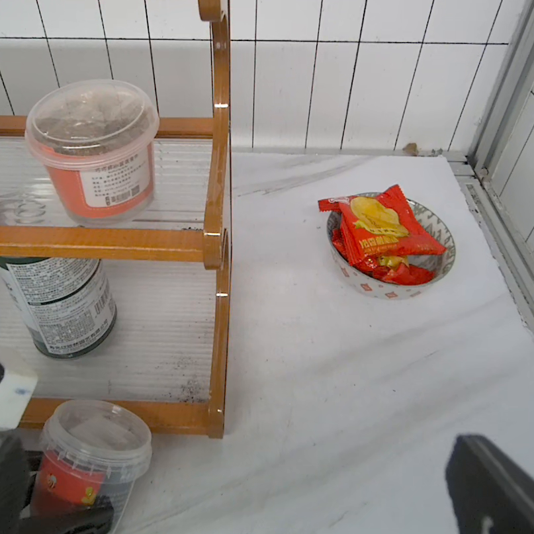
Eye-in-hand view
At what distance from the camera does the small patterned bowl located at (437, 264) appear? 41.5 centimetres
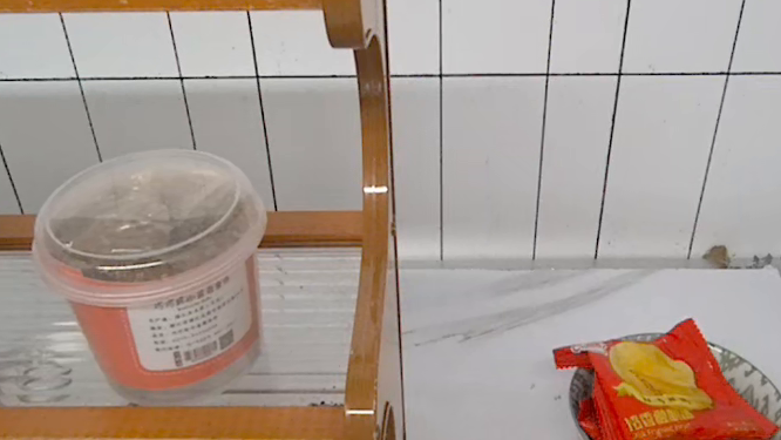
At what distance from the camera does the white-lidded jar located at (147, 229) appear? 27.2 centimetres
